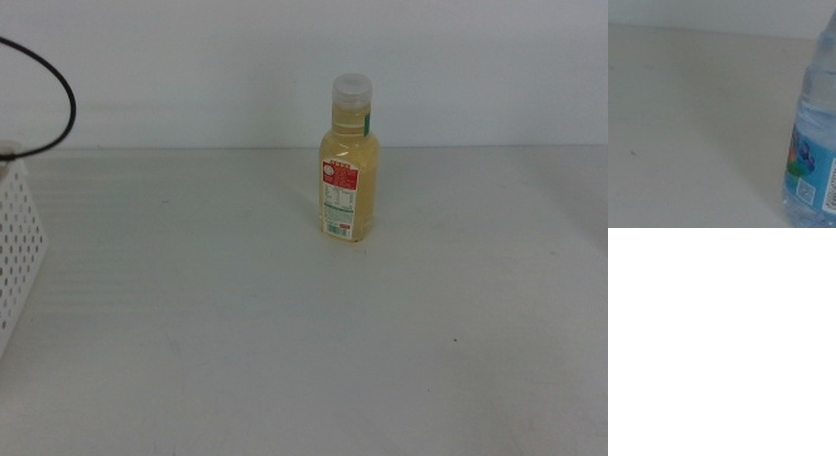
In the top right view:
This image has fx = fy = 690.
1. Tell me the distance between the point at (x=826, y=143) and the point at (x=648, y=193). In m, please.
Taking depth into account, the point at (x=826, y=143) and the point at (x=648, y=193) are 0.114 m apart.
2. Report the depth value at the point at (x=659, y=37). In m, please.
The point at (x=659, y=37) is at a depth of 0.626 m.
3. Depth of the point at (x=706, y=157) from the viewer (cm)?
Along the camera's viewing axis, the point at (x=706, y=157) is 46.1 cm out.
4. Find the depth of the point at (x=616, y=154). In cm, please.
The point at (x=616, y=154) appears at a camera distance of 44.9 cm.
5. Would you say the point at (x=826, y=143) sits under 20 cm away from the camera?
No
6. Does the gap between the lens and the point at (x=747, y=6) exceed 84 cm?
No
